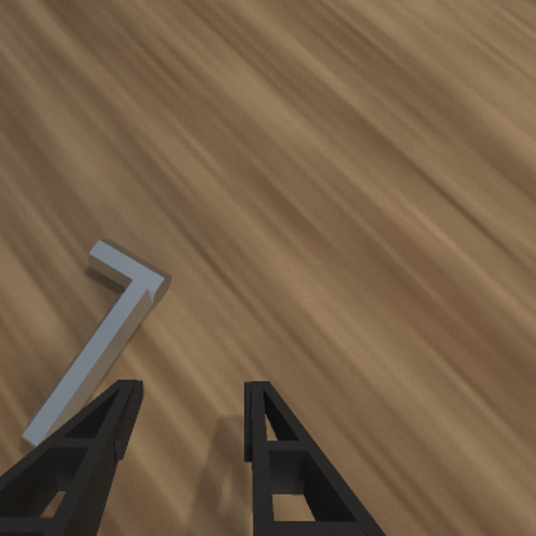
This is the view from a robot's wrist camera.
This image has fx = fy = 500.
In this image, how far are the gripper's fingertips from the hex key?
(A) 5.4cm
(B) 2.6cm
B
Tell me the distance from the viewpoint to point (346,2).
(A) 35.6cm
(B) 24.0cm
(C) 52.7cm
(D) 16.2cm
D
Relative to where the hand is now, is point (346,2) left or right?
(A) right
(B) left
A
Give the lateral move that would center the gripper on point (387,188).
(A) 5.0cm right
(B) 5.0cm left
A
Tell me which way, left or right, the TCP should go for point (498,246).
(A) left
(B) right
B
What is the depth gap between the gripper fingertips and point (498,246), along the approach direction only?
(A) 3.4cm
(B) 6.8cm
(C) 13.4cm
A
